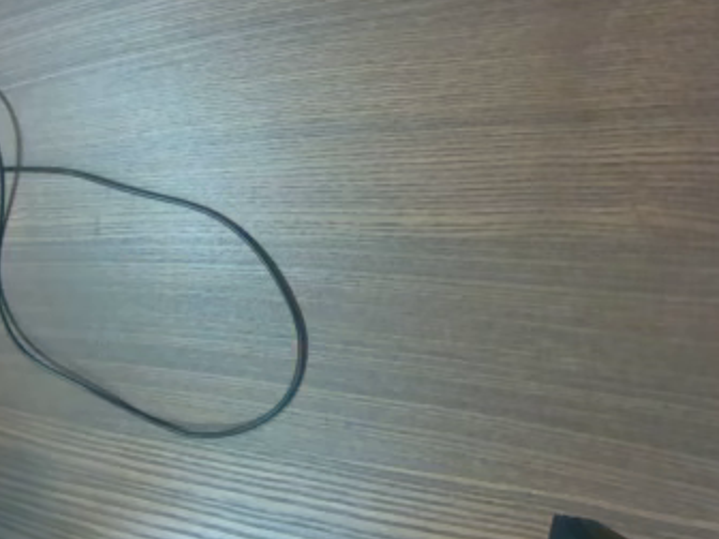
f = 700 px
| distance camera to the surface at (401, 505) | 36.0 centimetres |
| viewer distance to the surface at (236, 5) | 38.0 centimetres |
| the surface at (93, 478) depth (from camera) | 43.5 centimetres |
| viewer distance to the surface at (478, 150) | 33.9 centimetres |
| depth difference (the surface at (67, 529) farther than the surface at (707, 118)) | 13.9 centimetres |
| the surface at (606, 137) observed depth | 32.0 centimetres |
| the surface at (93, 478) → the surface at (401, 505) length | 21.1 centimetres |
